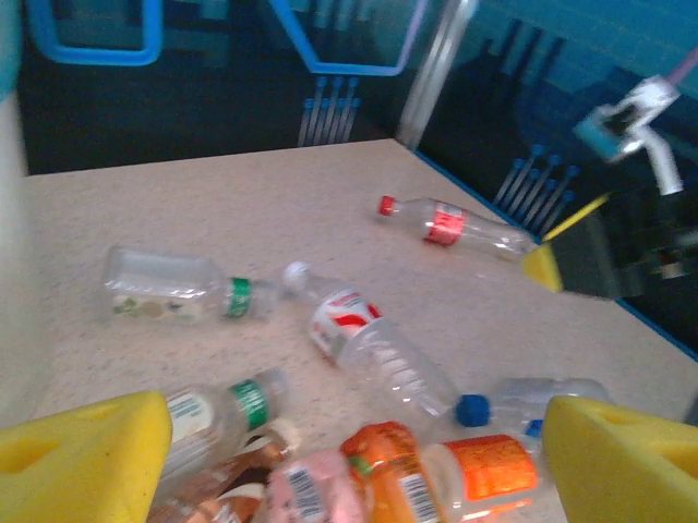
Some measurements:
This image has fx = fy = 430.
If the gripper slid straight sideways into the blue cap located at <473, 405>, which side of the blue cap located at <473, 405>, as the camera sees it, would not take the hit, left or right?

right

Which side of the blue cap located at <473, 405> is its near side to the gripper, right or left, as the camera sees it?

left

